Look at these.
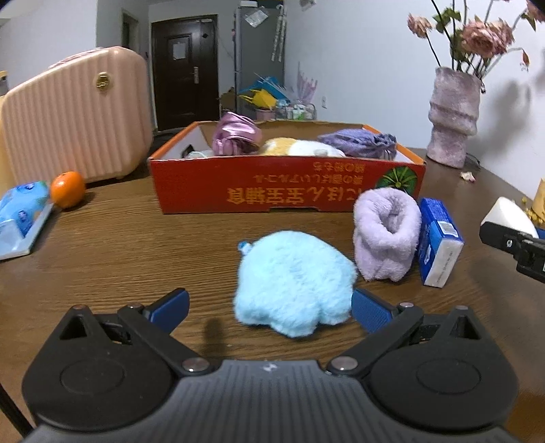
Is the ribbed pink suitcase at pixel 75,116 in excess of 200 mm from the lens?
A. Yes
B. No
A
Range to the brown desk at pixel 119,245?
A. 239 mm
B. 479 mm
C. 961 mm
A
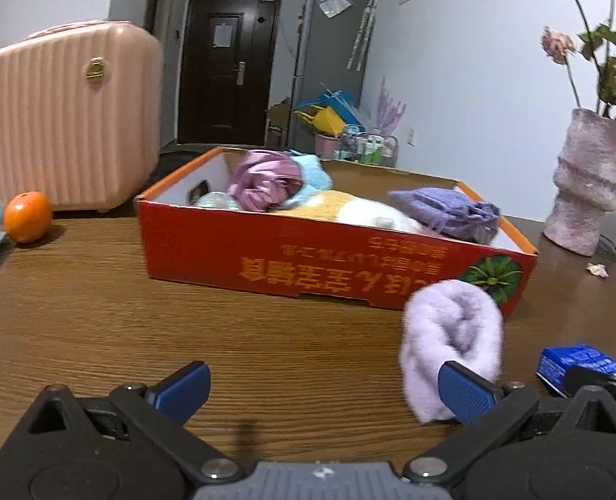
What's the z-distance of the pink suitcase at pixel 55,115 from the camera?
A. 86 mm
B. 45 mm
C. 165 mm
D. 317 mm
D
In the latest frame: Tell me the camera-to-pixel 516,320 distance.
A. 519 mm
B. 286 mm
B
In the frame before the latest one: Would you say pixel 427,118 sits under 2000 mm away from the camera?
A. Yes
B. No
A
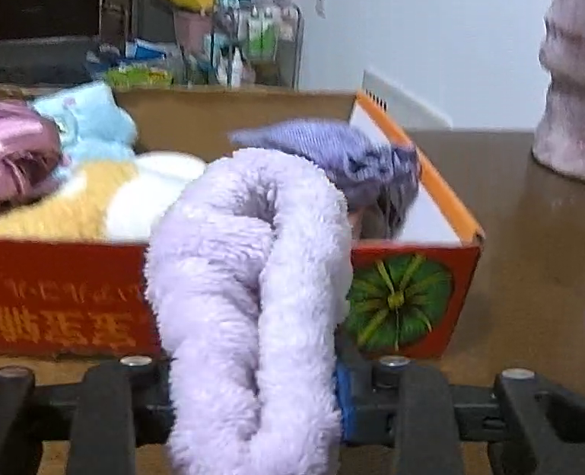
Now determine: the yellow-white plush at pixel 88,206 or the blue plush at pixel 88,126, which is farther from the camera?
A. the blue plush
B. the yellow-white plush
A
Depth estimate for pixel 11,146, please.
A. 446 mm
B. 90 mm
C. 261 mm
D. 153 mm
C
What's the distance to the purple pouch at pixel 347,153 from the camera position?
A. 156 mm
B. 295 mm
B
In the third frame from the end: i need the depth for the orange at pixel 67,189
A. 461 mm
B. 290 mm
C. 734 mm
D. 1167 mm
B
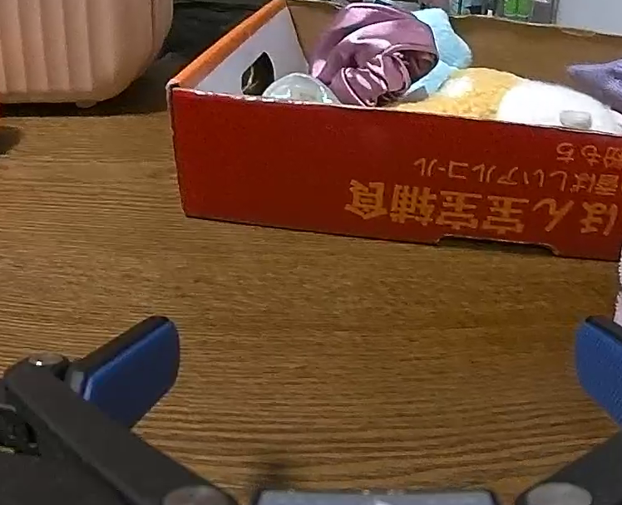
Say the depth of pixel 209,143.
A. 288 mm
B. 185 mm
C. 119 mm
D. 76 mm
A
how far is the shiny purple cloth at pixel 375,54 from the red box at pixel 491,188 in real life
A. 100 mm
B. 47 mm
A
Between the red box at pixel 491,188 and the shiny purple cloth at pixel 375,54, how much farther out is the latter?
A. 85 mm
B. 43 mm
B
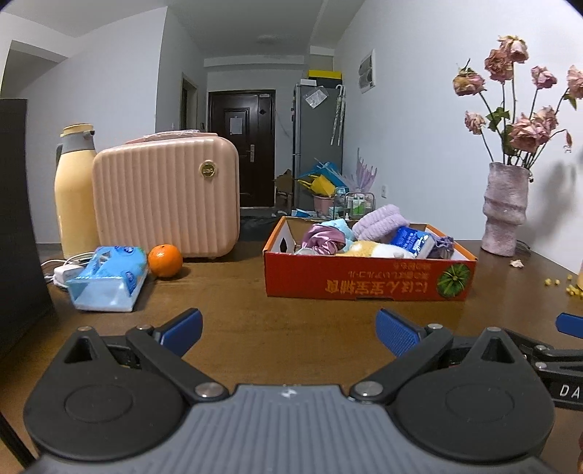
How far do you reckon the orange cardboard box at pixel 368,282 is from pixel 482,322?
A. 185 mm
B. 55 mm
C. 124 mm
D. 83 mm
A
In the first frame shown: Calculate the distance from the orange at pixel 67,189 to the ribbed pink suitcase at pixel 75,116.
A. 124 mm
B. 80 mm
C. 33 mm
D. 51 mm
A
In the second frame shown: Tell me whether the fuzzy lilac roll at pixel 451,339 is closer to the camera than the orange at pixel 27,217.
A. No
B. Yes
B
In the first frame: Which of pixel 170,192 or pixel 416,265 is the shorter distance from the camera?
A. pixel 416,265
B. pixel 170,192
A
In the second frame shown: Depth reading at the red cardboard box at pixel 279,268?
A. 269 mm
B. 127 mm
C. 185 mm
A
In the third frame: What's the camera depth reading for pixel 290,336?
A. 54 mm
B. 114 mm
B
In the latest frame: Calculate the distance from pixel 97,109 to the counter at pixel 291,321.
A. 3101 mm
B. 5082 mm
A
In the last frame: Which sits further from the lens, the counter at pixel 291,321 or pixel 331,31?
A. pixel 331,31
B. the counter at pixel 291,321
A
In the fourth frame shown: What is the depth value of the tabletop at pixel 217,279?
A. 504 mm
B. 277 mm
B
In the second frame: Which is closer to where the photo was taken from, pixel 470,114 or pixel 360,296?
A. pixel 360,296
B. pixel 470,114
A
